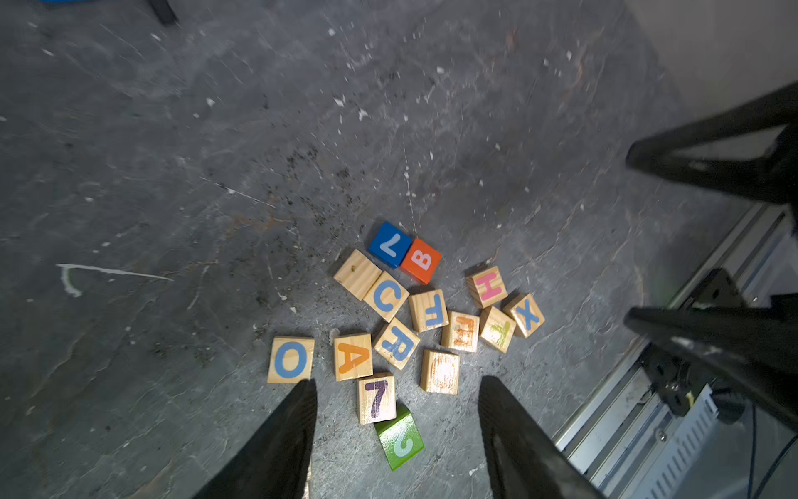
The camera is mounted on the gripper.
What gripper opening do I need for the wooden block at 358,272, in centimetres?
2.9cm
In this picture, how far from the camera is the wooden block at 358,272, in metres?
0.234m
